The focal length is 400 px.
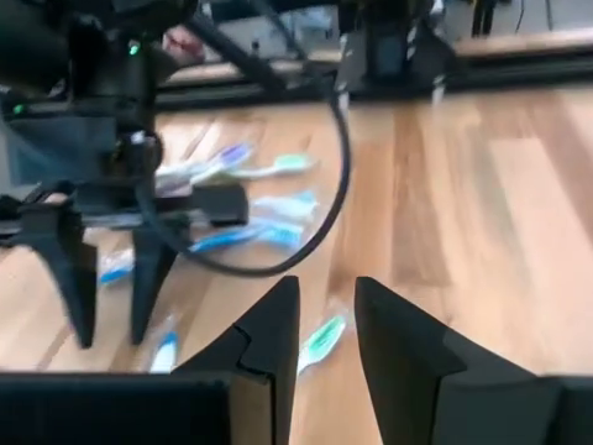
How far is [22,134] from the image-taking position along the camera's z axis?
7.69 inches

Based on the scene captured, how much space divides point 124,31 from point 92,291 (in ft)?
0.555

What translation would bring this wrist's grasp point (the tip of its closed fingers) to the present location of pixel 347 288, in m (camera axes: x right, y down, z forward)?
(0.027, 0.027, 0.166)

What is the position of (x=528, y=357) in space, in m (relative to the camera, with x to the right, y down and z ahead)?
(0.128, 0.075, 0.221)

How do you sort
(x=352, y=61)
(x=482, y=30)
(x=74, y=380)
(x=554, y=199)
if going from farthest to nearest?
(x=482, y=30) → (x=352, y=61) → (x=554, y=199) → (x=74, y=380)

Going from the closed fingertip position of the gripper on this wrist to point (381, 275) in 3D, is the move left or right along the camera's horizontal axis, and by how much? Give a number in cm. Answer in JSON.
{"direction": "right", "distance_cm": 5.1}

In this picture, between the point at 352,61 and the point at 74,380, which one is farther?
the point at 352,61

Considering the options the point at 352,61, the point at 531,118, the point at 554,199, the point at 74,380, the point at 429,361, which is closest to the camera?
the point at 74,380

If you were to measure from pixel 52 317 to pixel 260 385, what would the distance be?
30.8 cm

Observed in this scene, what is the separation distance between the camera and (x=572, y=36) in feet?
1.679

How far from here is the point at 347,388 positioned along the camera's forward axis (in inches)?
8.74

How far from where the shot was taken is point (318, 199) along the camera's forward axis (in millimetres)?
356

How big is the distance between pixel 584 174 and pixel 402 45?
0.777ft

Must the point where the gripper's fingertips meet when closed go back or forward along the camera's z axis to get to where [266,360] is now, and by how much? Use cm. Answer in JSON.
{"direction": "back", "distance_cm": 4.7}

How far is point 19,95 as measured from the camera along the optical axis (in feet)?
0.713

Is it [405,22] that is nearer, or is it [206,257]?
[206,257]

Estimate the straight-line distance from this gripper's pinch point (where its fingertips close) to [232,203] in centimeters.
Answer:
15.0

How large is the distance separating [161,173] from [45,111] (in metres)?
0.204

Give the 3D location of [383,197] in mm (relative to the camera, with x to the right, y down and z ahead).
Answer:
(74, -22, 344)

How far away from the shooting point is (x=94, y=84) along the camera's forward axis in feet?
0.796

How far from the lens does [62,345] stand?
27.3 cm

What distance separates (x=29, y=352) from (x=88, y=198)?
0.124 meters

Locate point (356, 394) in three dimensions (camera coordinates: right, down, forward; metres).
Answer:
(0.033, 0.095, 0.219)

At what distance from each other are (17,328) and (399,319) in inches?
12.55

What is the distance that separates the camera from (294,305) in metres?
0.086

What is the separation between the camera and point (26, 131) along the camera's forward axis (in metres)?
0.195

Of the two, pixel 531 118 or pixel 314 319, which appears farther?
pixel 531 118
